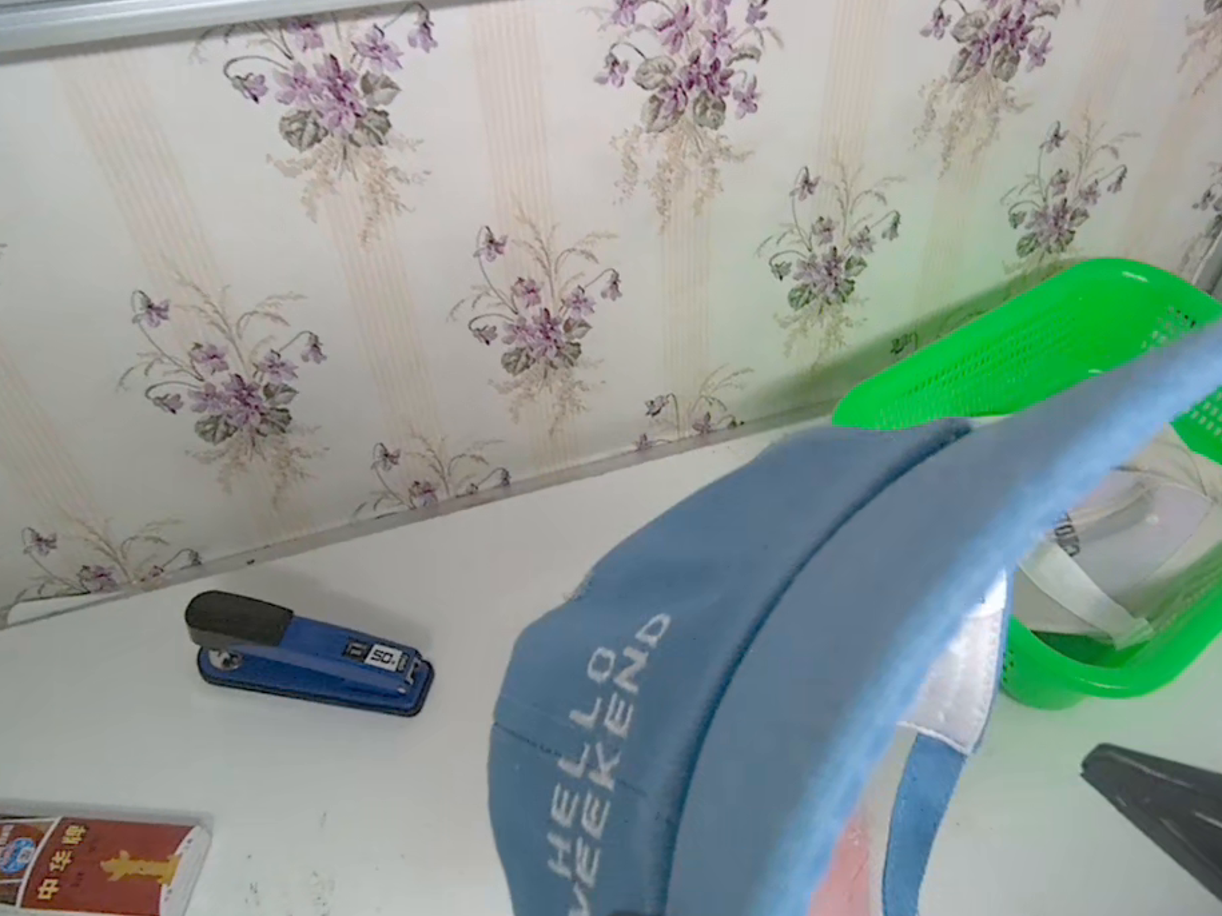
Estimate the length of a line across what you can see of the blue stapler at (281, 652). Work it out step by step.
Real size ≈ 15.2 cm
Edges: (187, 629), (429, 690)
Size in pixels = sqrt((429 - 187)^2 + (690 - 629)^2) = 250 px
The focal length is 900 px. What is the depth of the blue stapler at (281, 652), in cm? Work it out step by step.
Distance = focal length * real size / size in pixels = 900 * 15.2 / 250 = 54.7 cm
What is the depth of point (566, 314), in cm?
66.4
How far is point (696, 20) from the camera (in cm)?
55.8
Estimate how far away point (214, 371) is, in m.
0.596
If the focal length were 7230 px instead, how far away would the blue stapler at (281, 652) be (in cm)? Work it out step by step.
Distance = focal length * real size / size in pixels = 7230 * 15.2 / 250 = 439.6 cm
